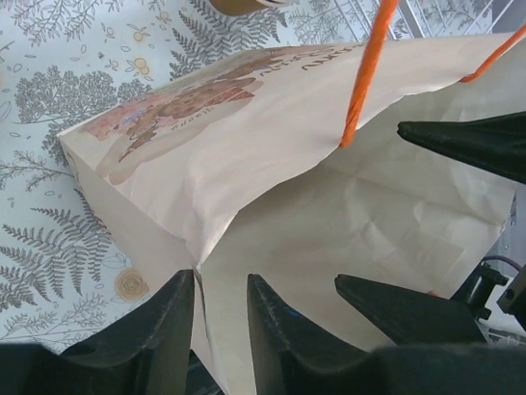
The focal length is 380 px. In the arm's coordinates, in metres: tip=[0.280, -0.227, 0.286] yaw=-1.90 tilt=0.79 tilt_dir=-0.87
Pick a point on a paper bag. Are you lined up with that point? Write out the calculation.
Paper bag: at (216, 173)
Going straight down, the gripper lands at: (98, 200)
Error right in the picture ~ 0.004 m
Error up in the picture ~ 0.041 m
Picture right, in the arm's axes = (cos(yaw), sin(yaw)) = (cos(-1.90), sin(-1.90)) = (-0.323, -0.946)
Picture up, in the arm's axes = (-sin(yaw), cos(yaw)) = (0.946, -0.323)
Move = error right * picture right + error up * picture up = 0.004 * (-0.323, -0.946) + 0.041 * (0.946, -0.323) = (0.037, -0.017) m
Goal = tip + move = (0.280, -0.227) + (0.037, -0.017) = (0.317, -0.244) m
Length of the move = sqrt(0.037**2 + (-0.017)**2) = 0.041 m
Lined up (within 0.02 m)? 0.041 >= 0.02, so no
